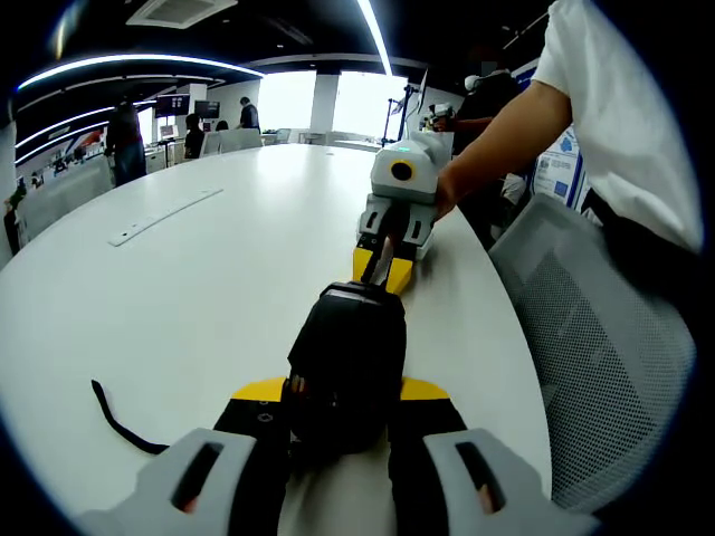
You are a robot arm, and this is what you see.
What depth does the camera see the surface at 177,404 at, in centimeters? That's 10.6cm.
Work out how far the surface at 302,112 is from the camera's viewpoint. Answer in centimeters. I'd estimate 482.4cm.
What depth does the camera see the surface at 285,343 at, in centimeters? 17.0cm, roughly.
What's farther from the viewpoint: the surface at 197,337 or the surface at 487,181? The surface at 487,181.
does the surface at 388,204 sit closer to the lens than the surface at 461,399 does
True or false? False.
